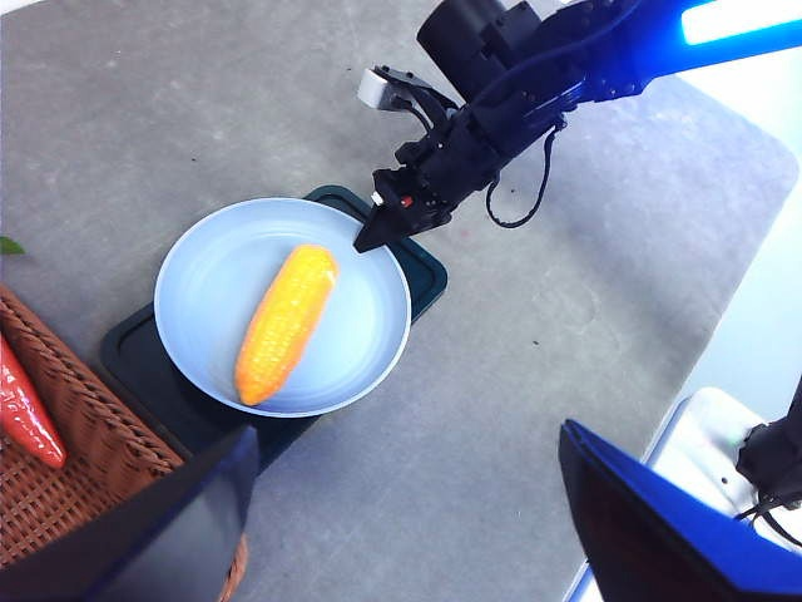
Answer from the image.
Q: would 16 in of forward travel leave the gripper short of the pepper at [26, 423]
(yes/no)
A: no
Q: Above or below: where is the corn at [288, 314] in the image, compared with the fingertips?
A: The corn at [288, 314] appears above the fingertips in the image.
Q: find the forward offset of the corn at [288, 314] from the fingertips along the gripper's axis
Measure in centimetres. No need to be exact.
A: Roughly 30 cm ahead of the tips.
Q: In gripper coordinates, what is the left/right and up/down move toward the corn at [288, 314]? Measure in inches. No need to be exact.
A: Aligning the claw with the corn at [288, 314] in the gripper's frame takes 4 in left and 4 in down.
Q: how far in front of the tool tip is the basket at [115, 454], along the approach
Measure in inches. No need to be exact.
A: Close to 8 in.
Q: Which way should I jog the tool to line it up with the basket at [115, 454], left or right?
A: For the basket at [115, 454], it's left.
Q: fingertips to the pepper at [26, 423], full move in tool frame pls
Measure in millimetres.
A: You'd move 253 mm left, 135 mm down and 218 mm forward.
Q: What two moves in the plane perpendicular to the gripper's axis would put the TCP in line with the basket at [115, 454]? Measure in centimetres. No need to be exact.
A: You'd move 19 cm left and 15 cm down.
